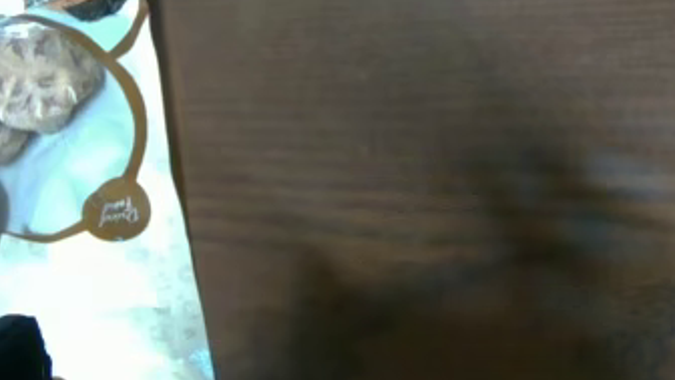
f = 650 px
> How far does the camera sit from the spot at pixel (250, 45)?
about 25.7 cm
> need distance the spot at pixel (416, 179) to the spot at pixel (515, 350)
about 6.2 cm
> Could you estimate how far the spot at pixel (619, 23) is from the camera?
about 22.7 cm
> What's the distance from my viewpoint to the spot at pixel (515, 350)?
about 19.4 cm
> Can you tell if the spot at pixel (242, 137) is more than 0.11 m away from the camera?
yes
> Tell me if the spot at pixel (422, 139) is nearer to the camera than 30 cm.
yes
